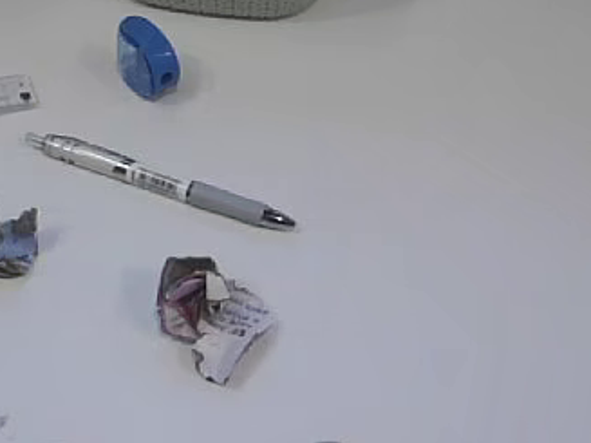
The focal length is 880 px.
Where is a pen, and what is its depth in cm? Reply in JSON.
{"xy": [69, 149], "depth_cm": 45.9}
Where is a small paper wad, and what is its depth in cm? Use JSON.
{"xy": [210, 311], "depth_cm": 38.8}
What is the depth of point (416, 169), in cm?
46.2
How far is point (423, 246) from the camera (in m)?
0.430
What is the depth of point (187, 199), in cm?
44.3
